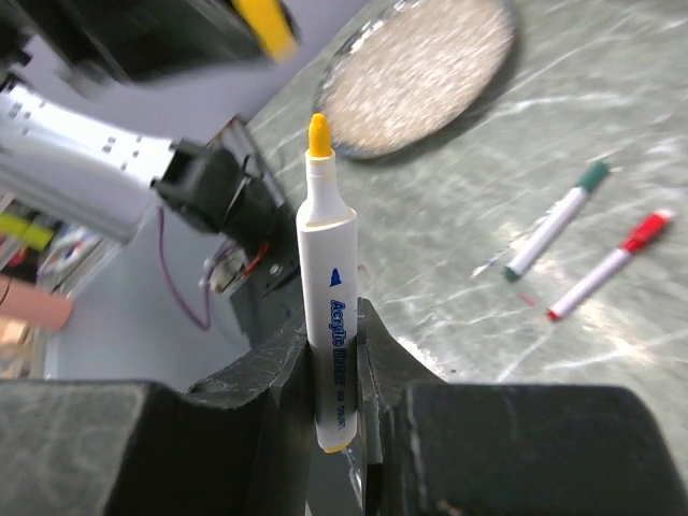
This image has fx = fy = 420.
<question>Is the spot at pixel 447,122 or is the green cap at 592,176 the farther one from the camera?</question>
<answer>Farther: the spot at pixel 447,122</answer>
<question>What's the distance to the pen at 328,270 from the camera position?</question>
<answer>Looks like 0.096 metres.</answer>
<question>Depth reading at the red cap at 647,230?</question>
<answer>Maybe 0.300 metres.</answer>
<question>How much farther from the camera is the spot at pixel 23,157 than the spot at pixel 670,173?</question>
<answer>It's 0.304 metres farther away.</answer>
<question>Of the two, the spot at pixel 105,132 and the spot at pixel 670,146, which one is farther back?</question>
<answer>The spot at pixel 105,132.</answer>
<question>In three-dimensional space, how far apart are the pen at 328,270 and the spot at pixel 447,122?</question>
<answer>Best guess: 0.390 metres.</answer>
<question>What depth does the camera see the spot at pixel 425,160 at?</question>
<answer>Around 0.462 metres.</answer>
